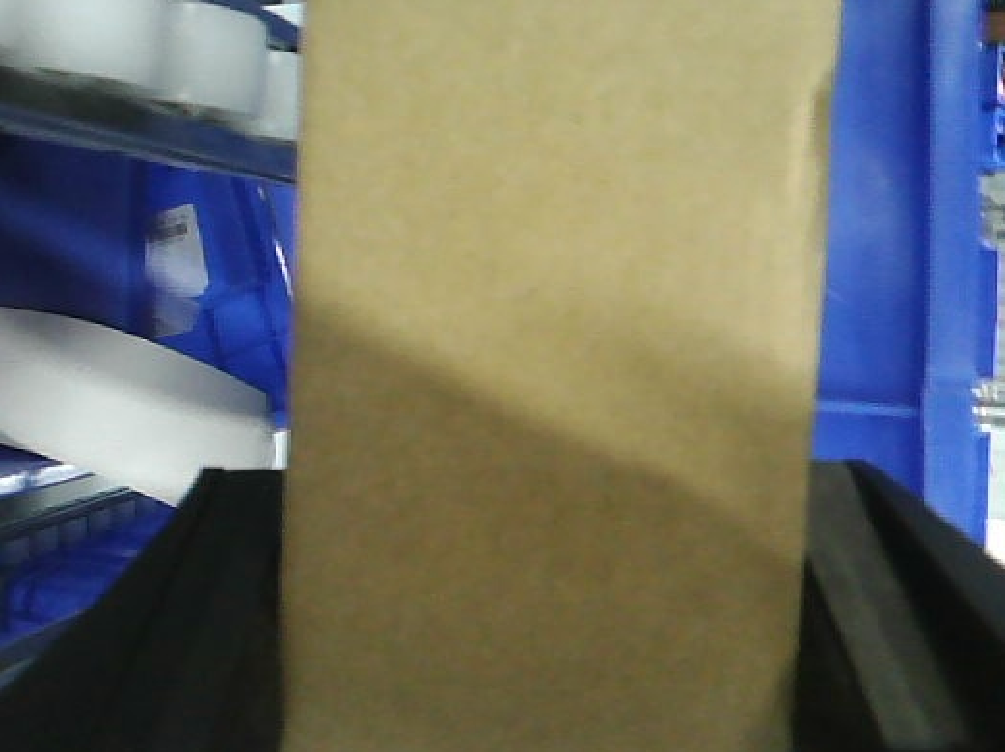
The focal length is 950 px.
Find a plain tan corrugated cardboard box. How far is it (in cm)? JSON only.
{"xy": [552, 303], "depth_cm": 8.5}
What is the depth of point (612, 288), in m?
0.084
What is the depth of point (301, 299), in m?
0.085
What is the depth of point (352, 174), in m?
0.085
